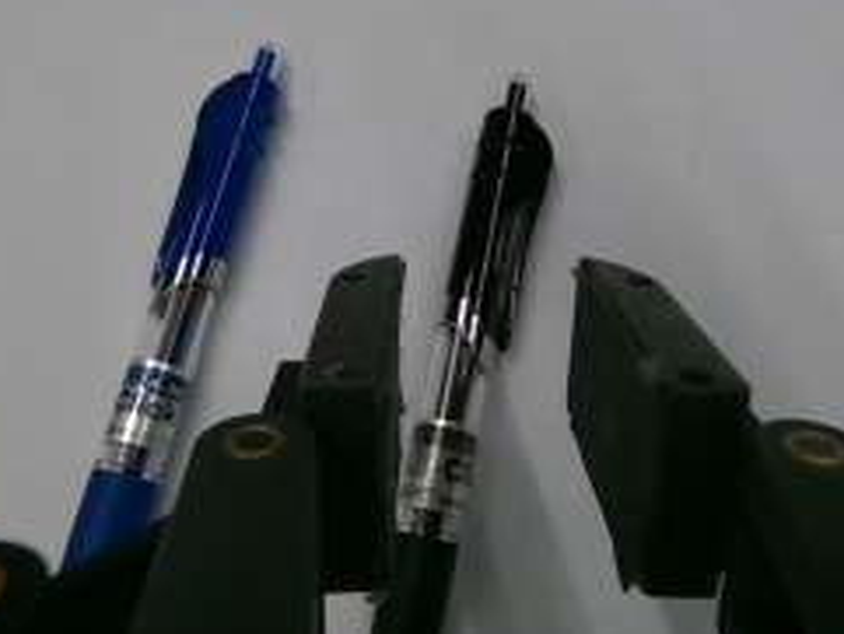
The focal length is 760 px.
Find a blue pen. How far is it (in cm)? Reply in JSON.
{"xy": [236, 117], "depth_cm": 16.1}
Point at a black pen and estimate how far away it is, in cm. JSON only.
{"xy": [513, 152], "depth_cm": 15.5}
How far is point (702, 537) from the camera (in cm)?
7.5
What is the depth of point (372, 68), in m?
0.176
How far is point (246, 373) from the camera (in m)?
0.148
